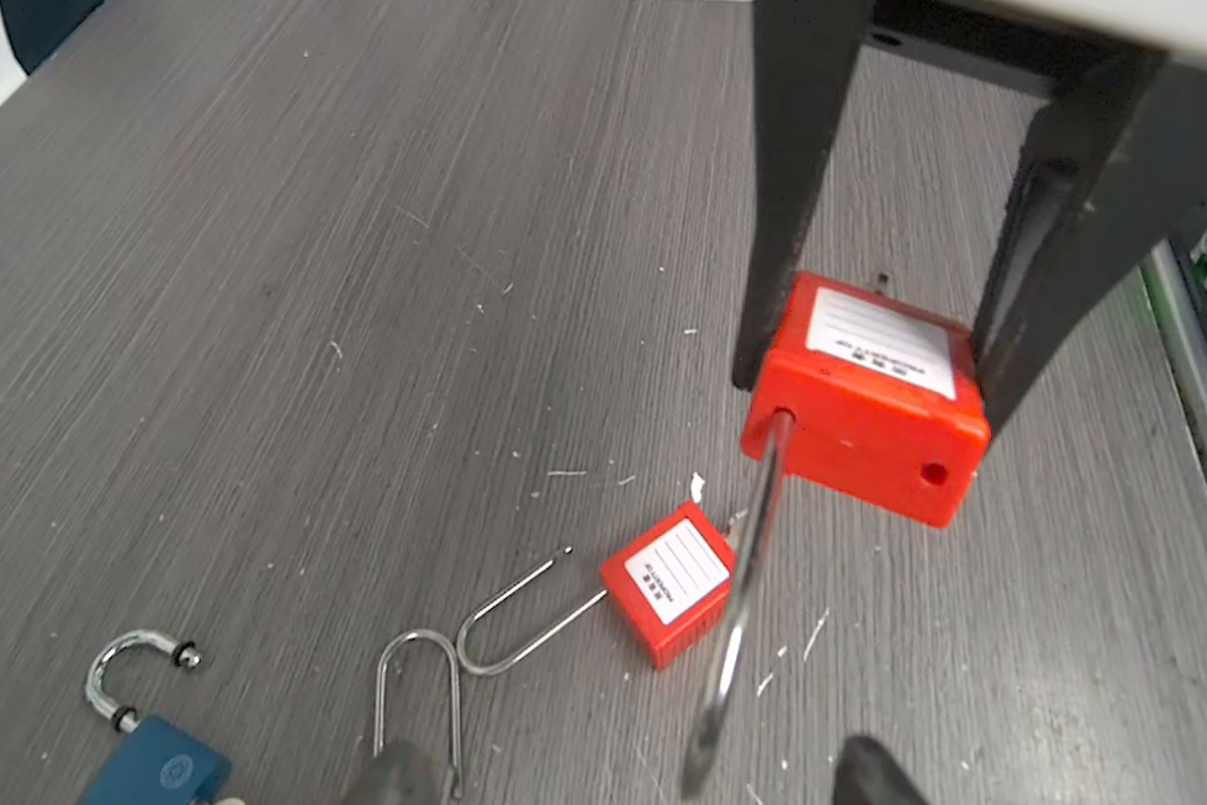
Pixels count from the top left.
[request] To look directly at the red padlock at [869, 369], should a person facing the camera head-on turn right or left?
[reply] Left
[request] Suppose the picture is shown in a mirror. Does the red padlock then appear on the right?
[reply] No
